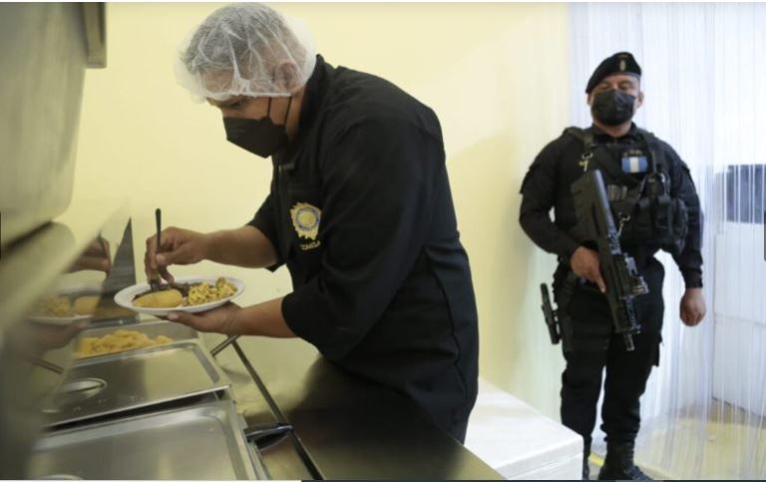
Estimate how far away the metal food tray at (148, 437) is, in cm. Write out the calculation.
Edges: (34, 451), (256, 451)
Physical size ≈ 28.4 cm
Size in pixels = 256 - 34 = 222 px
Focal length ≈ 530 px
Depth = focal length * physical size / size in pixels = 530 * 28.4 / 222 = 67.8 cm
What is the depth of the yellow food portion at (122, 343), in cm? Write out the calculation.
Edges: (73, 354), (169, 337)
Physical size ≈ 20.0 cm
Size in pixels = sqrt((169 - 73)^2 + (354 - 337)^2) = 97 px
Depth = focal length * physical size / size in pixels = 530 * 20.0 / 97 = 109.3 cm
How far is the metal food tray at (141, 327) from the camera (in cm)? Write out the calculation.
Edges: (83, 331), (198, 335)
Physical size ≈ 26.2 cm
Size in pixels = sqrt((198 - 83)^2 + (335 - 331)^2) = 115 px
Depth = focal length * physical size / size in pixels = 530 * 26.2 / 115 = 120.7 cm
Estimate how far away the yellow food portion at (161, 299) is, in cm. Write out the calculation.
Edges: (132, 301), (184, 298)
Physical size ≈ 9.5 cm
Size in pixels = sqrt((184 - 132)^2 + (301 - 298)^2) = 52 px
Depth = focal length * physical size / size in pixels = 530 * 9.5 / 52 = 96.8 cm
